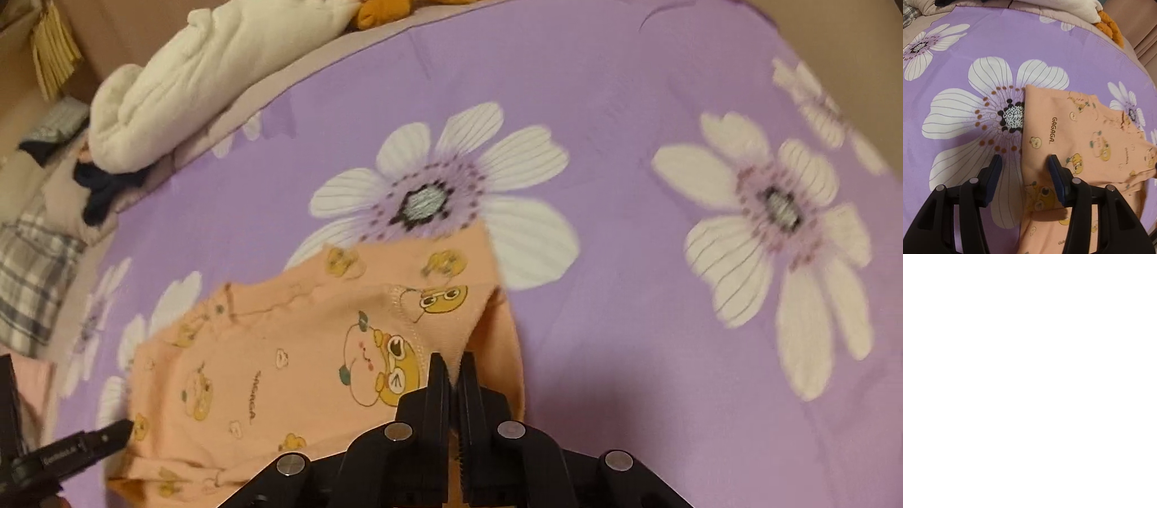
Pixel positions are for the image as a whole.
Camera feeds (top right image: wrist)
Which of the two, the spot at (1041, 45) or the peach cartoon-print garment seen at (1081, 136), is further from the camera?
A: the spot at (1041, 45)
B: the peach cartoon-print garment seen at (1081, 136)
A
Quick check: how far is the spot at (1039, 144) from the peach cartoon-print garment seen at (1081, 136)?
A: 1.5 centimetres
B: 2.6 centimetres
C: 7.1 centimetres
D: 4.3 centimetres
C
Camera-to-spot at (1066, 124) range?
A: 7.9 centimetres
B: 14.8 centimetres
B
